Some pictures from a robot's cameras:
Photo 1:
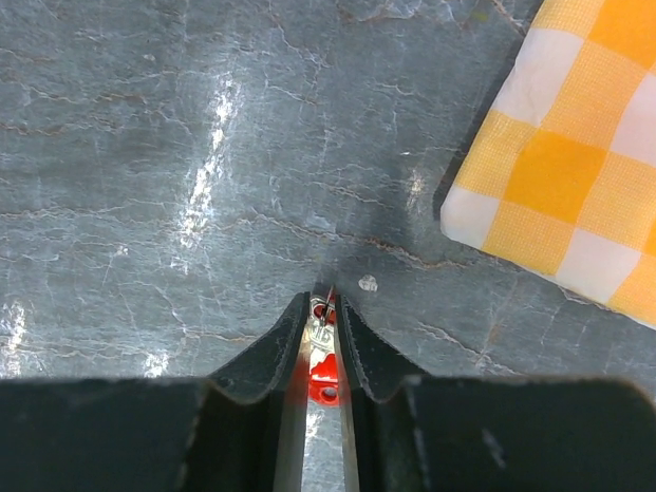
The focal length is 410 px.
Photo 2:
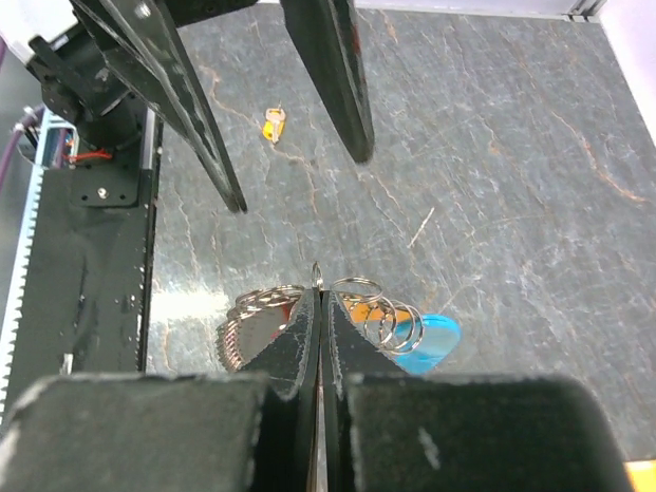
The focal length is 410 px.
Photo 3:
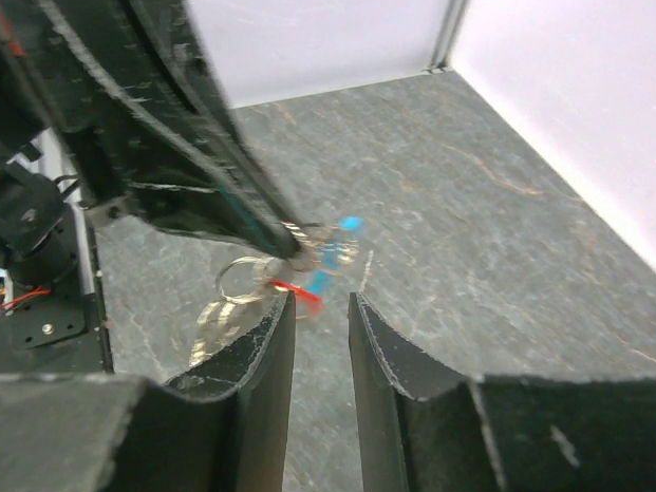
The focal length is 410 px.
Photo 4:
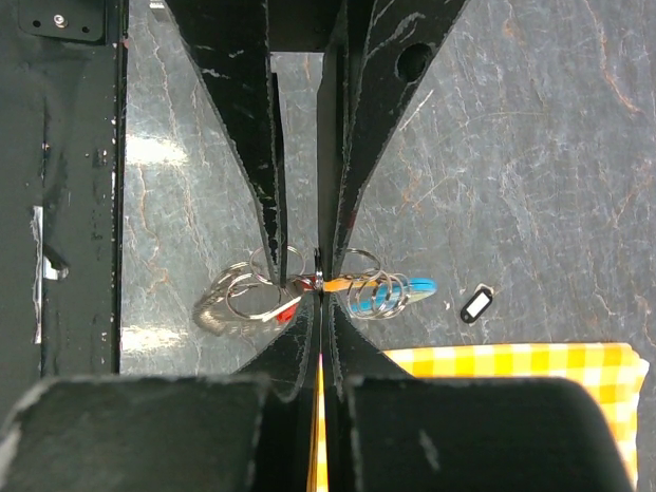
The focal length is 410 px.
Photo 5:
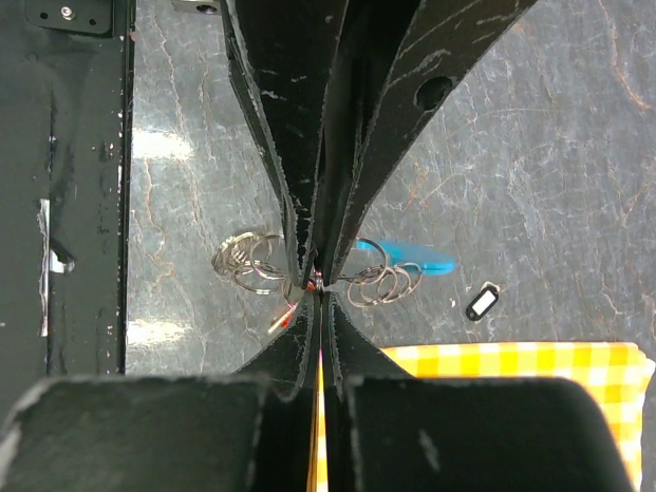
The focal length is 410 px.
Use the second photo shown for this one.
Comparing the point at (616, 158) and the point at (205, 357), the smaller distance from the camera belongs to the point at (205, 357).
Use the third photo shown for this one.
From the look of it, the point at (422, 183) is 640 mm from the camera.
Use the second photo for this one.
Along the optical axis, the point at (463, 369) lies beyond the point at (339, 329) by 342 mm.
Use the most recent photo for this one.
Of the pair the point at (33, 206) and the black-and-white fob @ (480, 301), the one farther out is the black-and-white fob @ (480, 301).
